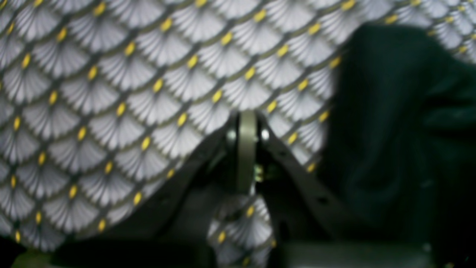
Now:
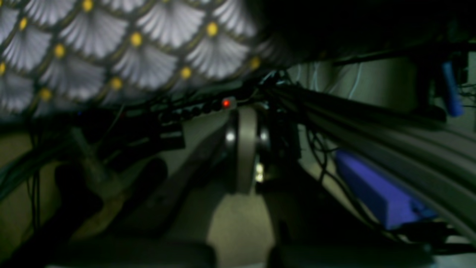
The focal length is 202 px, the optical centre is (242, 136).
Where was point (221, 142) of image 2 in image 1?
on the gripper
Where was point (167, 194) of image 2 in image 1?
on the gripper
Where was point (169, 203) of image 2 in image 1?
on the gripper
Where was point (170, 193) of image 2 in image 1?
on the gripper
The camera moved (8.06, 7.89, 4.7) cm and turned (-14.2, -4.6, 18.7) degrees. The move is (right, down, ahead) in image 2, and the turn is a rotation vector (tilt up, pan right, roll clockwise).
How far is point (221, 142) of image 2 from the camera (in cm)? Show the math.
Match in image 1: it moves with the camera, so can't triangulate
Depth ≈ 9.3 cm
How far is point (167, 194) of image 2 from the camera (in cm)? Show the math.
Match in image 1: it moves with the camera, so can't triangulate
Depth ≈ 6.5 cm
